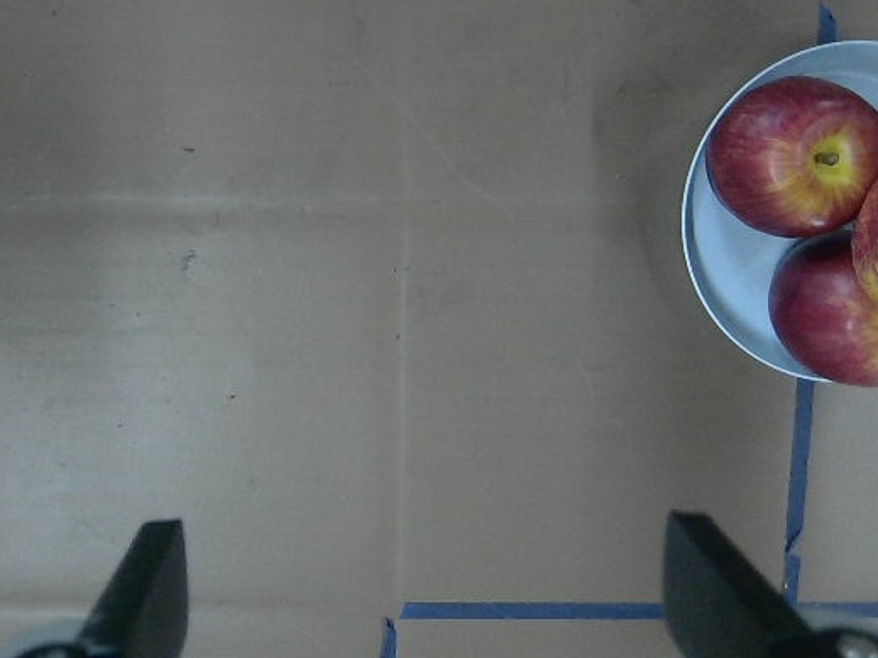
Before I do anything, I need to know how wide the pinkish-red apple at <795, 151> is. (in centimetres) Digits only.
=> 7.3
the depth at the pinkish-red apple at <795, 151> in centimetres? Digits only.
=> 36.4
